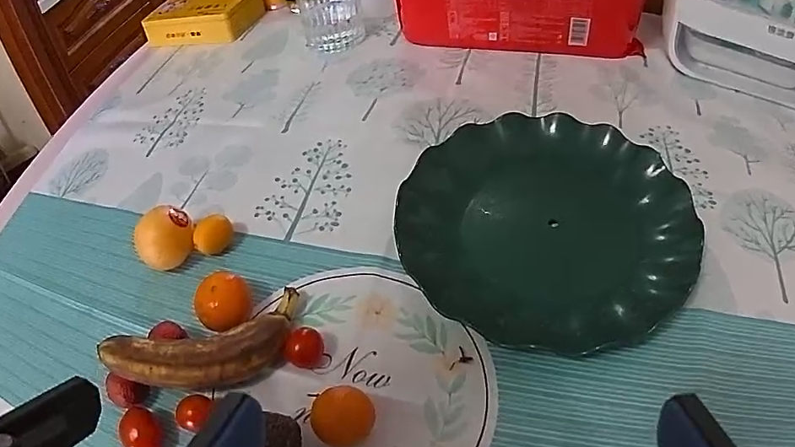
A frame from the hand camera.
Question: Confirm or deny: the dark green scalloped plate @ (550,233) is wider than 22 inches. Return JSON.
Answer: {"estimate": false}

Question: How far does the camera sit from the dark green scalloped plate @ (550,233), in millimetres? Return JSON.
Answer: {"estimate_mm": 402}

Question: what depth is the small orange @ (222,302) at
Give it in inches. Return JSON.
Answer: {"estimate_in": 13.4}

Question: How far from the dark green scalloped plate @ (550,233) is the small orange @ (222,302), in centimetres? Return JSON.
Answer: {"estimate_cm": 25.4}

